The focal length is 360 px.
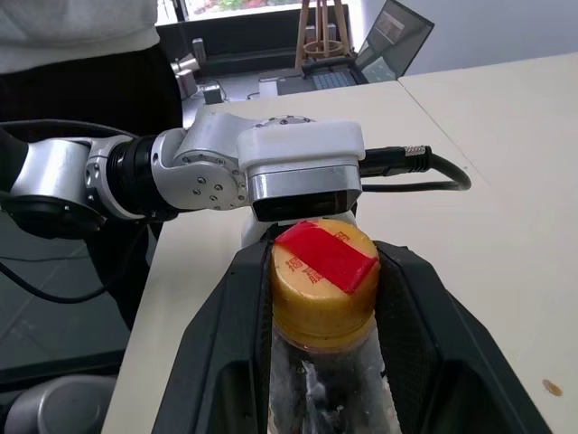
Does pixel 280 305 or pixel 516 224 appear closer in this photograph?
pixel 280 305

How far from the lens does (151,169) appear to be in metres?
0.234

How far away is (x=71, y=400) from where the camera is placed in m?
0.383

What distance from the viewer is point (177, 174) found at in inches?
8.94

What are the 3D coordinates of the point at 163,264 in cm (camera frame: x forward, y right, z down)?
(37.1, -12.4, 4.9)

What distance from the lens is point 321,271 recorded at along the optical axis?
0.279 feet

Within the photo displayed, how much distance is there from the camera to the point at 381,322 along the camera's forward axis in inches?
3.38

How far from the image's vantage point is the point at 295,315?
8.4 centimetres

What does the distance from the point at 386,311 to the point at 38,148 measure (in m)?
0.273

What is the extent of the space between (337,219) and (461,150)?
1.306ft

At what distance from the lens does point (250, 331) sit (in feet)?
0.207

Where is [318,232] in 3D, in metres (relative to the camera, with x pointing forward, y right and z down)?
(0.094, 0.009, 0.004)

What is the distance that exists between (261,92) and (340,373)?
37.44 inches

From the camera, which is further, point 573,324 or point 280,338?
point 573,324

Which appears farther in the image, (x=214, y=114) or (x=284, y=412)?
(x=214, y=114)

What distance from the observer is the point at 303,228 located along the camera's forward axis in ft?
0.320

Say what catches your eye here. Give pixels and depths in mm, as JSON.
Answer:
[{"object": "yellow cap", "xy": [324, 281], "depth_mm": 83}, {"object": "person", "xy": [81, 45], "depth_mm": 603}]

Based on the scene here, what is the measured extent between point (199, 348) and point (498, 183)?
16.94 inches
